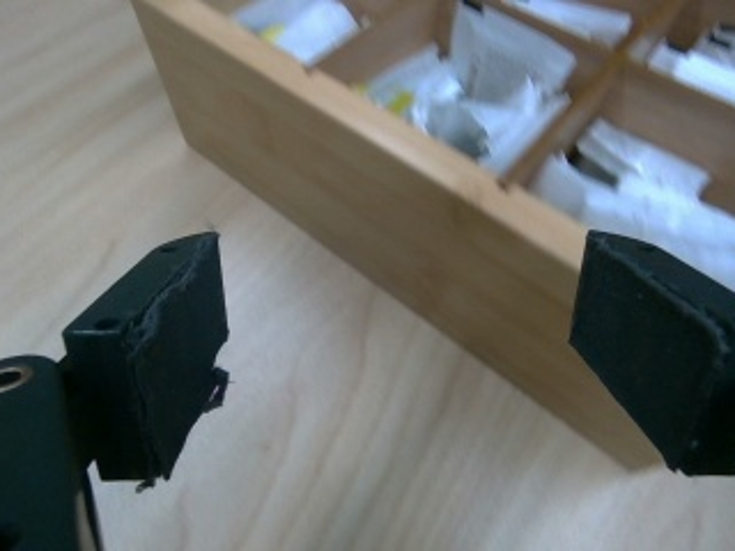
Prompt: distance camera the wooden box seen at <432, 219>
Reply in plain English.
Response: Looking through the camera, the wooden box seen at <432, 219> is about 14.5 cm away.

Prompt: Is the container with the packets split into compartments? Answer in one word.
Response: Yes

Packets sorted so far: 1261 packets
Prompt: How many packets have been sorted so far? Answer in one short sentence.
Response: So far, 1261 packets have been sorted.

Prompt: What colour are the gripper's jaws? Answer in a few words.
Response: Black

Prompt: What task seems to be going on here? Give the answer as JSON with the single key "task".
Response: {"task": "handling small packets in a divided wooden box"}

